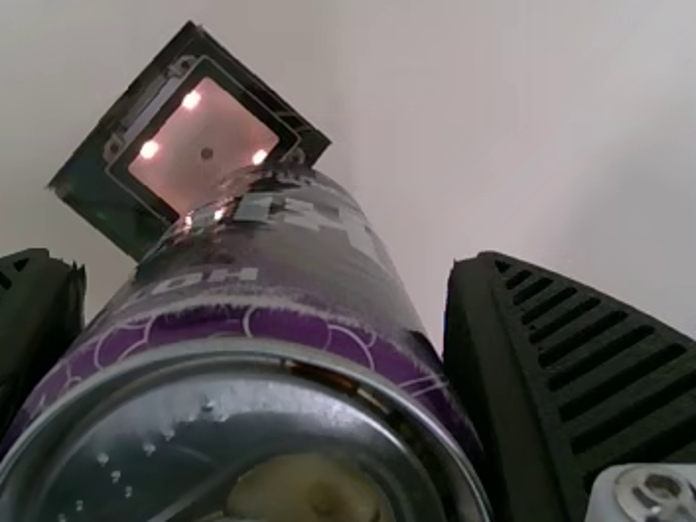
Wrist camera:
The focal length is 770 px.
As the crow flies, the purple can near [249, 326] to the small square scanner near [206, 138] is 16.6 centimeters.
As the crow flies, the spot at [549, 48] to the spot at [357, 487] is 19.5 centimeters.
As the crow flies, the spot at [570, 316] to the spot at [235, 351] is 4.9 centimeters.
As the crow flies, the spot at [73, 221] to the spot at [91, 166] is 1.9 centimeters.
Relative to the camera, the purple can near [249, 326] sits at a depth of 8.5 centimeters.
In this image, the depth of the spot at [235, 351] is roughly 8.3 centimeters.
